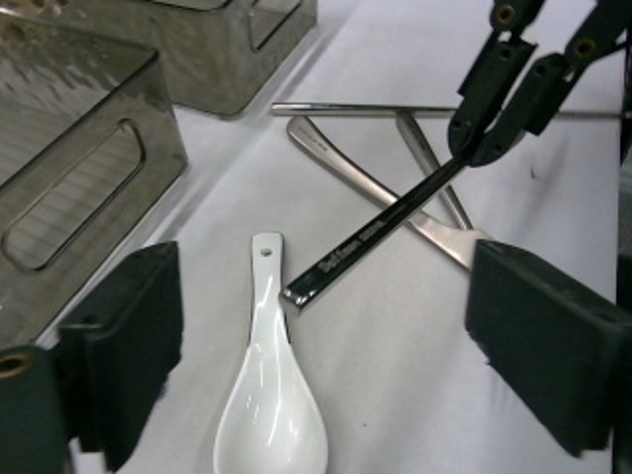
1. the spot at (24, 34) vs the spot at (188, 344), which is further away
the spot at (24, 34)
2. Estimate the real-world distance between the spot at (222, 354) and the spot at (222, 413). Use centimeters.
2.6 centimetres
3. Find the distance between the spot at (222, 413) and the camera. Use centimeters.
18.1 centimetres
4. Not the pixel distance, the real one: how far is the spot at (534, 269) from the spot at (279, 348), in centimeters?
12.6 centimetres
5. So how far away from us is the spot at (267, 376) in this picture, in centimeters?
18.5 centimetres
6. What's the z-distance of the spot at (279, 348) from the camera, in centimeters?
18.7 centimetres
7. Estimate depth: the spot at (534, 269). Use centimeters.
8.2 centimetres
8. Estimate the camera's range to the spot at (222, 354). Use centimeters.
19.6 centimetres
